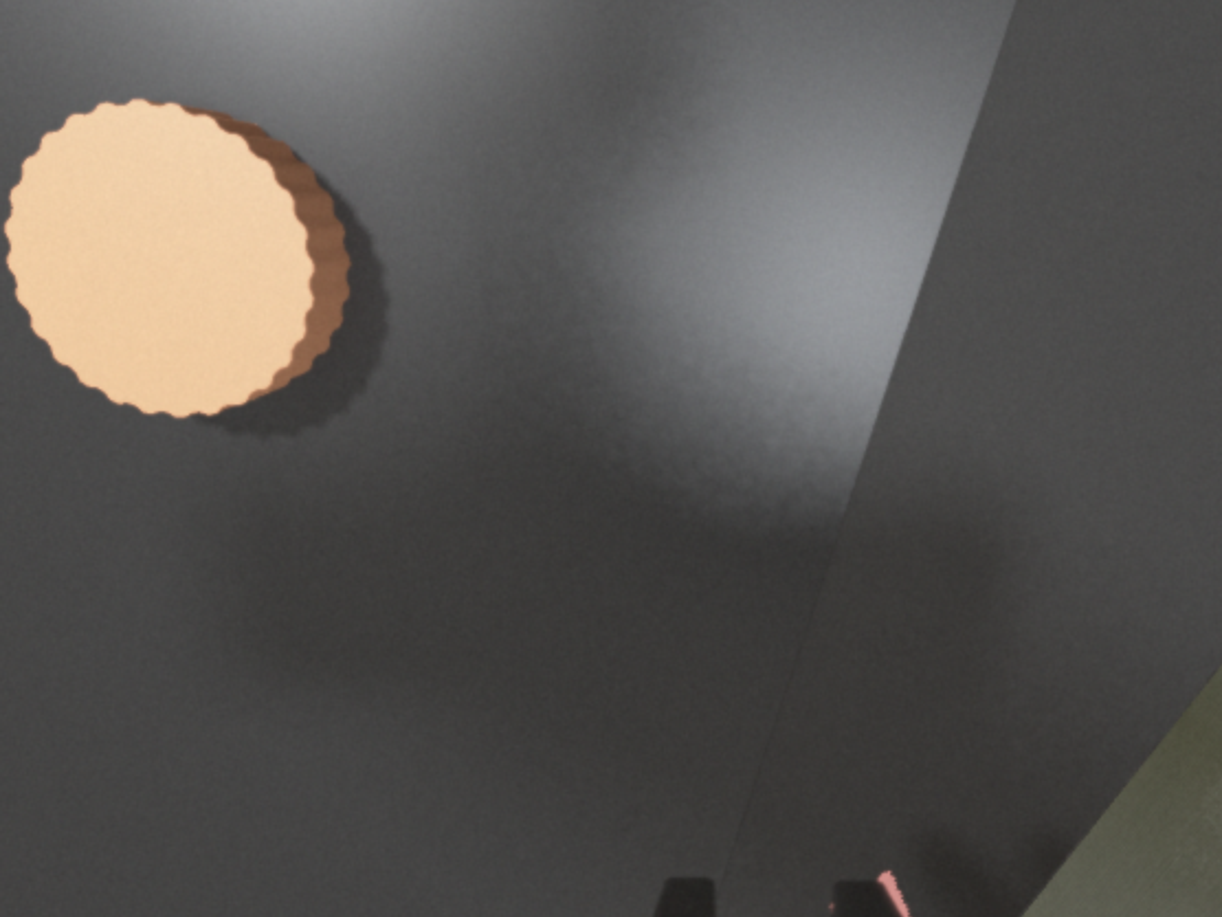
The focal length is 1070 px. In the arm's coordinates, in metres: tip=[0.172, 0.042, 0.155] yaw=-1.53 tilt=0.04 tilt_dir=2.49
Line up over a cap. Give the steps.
Cap: pixel (176, 256)
Spot straight below the gripper: (756, 632)
Gap right in the image ≈ -0.101 m
Gap up in the image ≈ 0.074 m
Image right, in the arm's axes = (cos(yaw), sin(yaw)) = (cos(-1.53), sin(-1.53)) = (0.041, -0.999)
Image up, in the arm's axes = (-sin(yaw), cos(yaw)) = (0.999, 0.041)
Move = gap right * image right + gap up * image up = -0.101 * (0.041, -0.999) + 0.074 * (0.999, 0.041) = (0.070, 0.104) m
New position = tip + move = (0.172, 0.042) + (0.070, 0.104) = (0.242, 0.146) m
Distance to move = sqrt(0.070^2 + 0.104^2) = 0.125 m
Lined up to begin with (within 0.02 m)? 0.125 >= 0.02, so no
